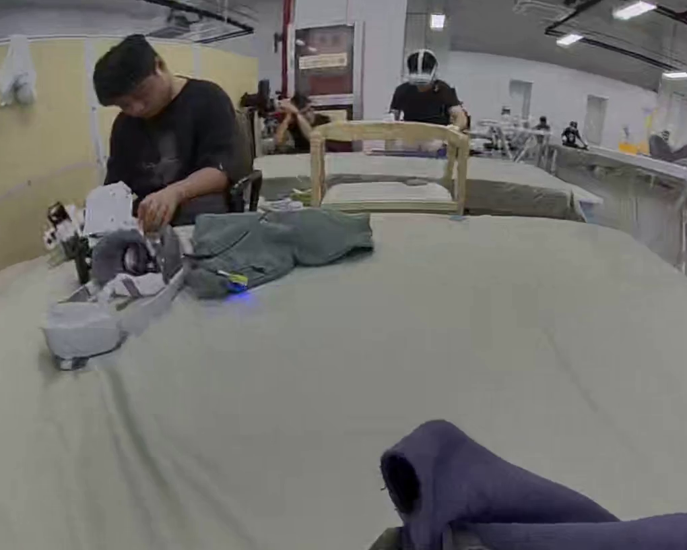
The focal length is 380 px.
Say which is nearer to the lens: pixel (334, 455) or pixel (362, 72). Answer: pixel (334, 455)
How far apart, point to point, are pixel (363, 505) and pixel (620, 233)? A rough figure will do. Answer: around 99 centimetres
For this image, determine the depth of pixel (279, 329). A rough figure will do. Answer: around 47 centimetres
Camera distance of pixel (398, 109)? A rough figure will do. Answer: around 295 centimetres
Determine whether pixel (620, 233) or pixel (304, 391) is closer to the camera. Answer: pixel (304, 391)
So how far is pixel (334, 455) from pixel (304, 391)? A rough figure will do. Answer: around 9 centimetres
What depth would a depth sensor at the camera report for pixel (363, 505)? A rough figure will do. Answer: around 23 centimetres
